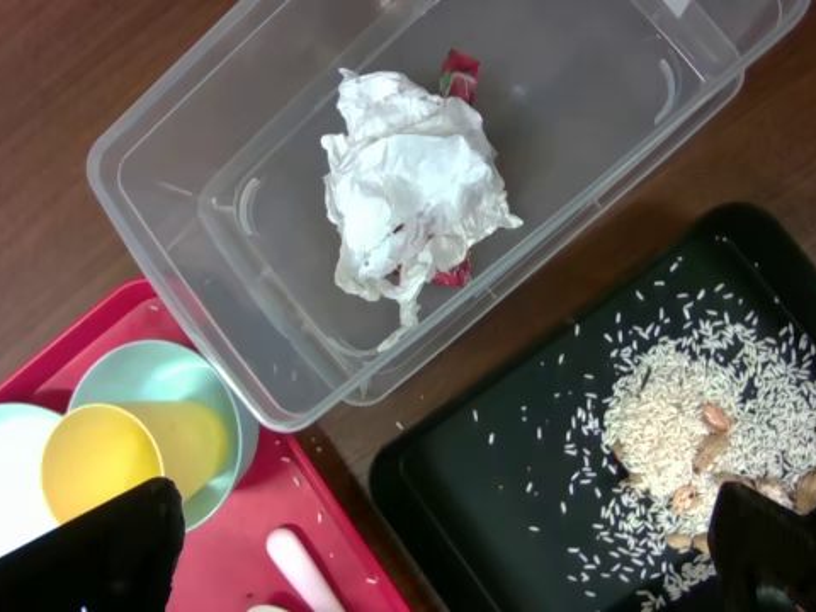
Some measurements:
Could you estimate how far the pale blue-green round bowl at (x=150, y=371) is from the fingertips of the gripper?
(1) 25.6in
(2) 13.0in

2

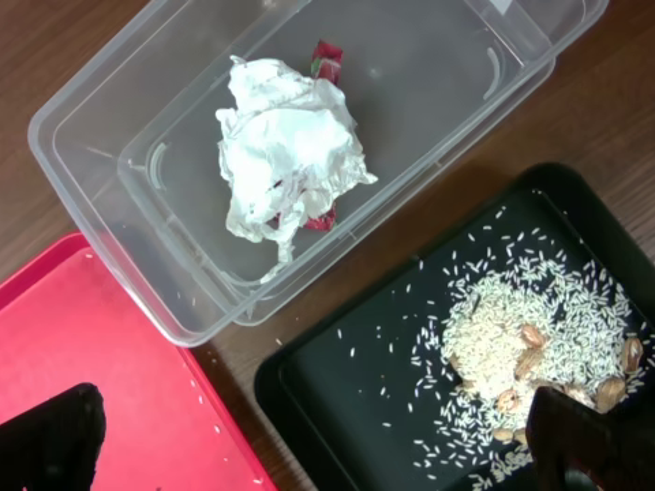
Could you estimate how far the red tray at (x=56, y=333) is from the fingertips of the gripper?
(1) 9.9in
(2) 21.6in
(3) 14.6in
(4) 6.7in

3

